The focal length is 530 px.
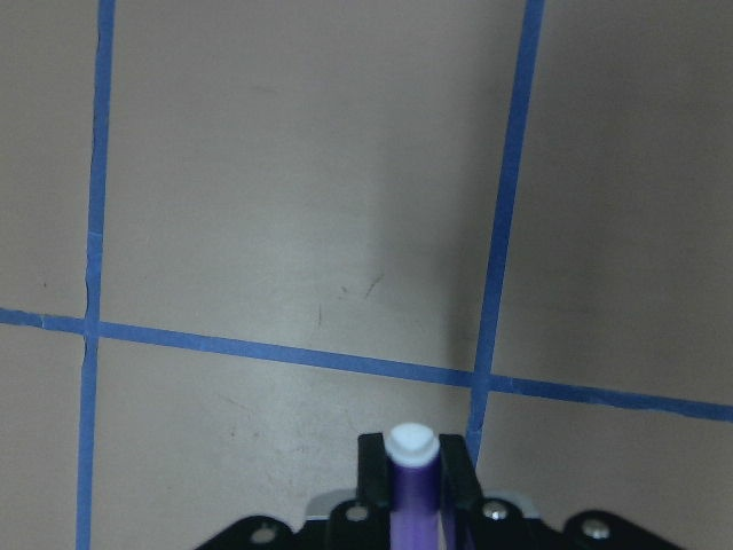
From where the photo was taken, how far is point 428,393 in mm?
323

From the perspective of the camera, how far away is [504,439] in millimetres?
323

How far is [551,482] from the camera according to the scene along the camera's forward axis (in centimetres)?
32.5

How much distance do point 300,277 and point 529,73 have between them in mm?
174

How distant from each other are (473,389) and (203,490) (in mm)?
185

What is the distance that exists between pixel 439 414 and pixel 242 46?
0.804ft

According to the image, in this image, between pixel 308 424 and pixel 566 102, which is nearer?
pixel 566 102

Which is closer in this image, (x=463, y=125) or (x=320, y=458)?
(x=463, y=125)

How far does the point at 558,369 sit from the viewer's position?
12.41 inches

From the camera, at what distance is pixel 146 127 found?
0.31 meters

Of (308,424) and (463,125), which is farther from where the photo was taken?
(308,424)

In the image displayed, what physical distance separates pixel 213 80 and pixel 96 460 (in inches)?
9.89

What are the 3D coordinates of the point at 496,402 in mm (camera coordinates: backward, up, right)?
(-321, -76, 77)

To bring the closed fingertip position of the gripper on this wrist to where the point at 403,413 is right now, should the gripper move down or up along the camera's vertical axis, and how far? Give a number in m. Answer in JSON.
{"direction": "down", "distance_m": 0.026}

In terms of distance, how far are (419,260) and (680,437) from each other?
7.40 inches

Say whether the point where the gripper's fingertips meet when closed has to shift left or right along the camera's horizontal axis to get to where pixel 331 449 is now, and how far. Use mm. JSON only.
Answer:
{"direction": "left", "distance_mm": 36}

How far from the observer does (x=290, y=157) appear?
309 millimetres

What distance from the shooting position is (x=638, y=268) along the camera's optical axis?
0.997ft

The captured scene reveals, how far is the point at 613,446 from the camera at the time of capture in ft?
1.05

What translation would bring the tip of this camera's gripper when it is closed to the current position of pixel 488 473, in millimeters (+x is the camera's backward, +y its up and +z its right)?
(-167, -64, 61)

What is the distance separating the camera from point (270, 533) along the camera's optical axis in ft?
0.34

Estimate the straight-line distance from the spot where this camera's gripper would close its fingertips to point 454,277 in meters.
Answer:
0.17

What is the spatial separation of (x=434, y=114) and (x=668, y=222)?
0.477 ft

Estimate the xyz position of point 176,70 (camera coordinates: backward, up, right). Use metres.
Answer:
(-0.307, 0.120, -0.112)

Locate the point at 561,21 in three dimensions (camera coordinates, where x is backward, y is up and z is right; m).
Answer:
(-0.289, 0.139, 0.105)
